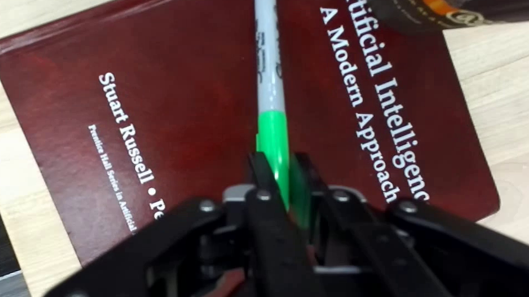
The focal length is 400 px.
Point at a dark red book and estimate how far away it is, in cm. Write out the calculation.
Location: (181, 87)
Endpoints: (51, 196), (449, 55)
Size in pixels = √((449 - 51)² + (196 - 55)²) = 422 px
Physical size ≈ 24.1 cm
Depth = focal length · physical size / size in pixels = 400 · 24.1 / 422 = 22.8 cm
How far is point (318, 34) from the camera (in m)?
0.228
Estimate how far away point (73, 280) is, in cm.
9.0
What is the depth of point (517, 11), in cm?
14.6
